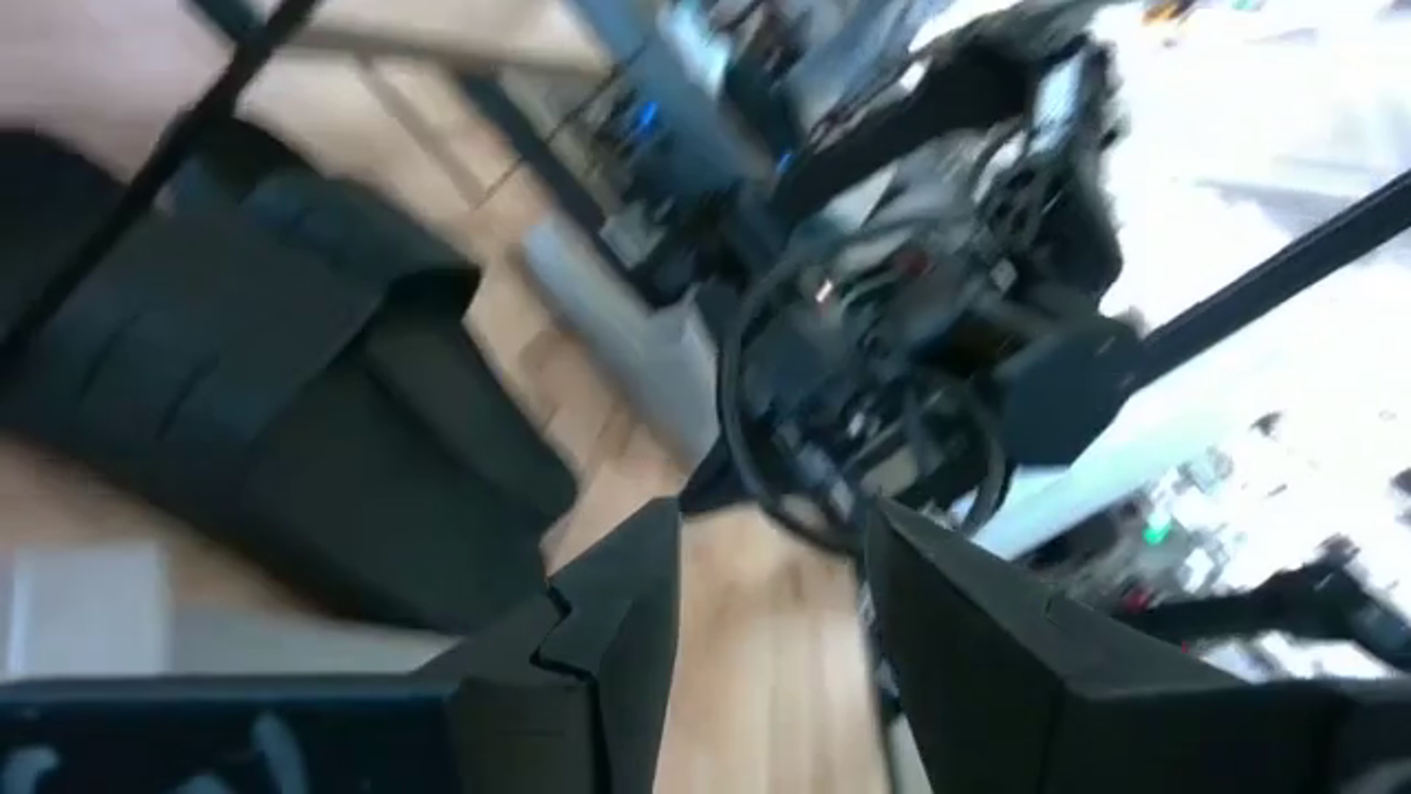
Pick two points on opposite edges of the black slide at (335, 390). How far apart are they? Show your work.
Physical size ≈ 18.4 cm
Endpoints: (103, 263), (559, 514)
Size in the image = sqrt((559 - 103)^2 + (514 - 263)^2) = 521 px
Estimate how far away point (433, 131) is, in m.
0.558
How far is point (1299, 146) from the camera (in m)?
3.004
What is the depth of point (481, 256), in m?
0.514
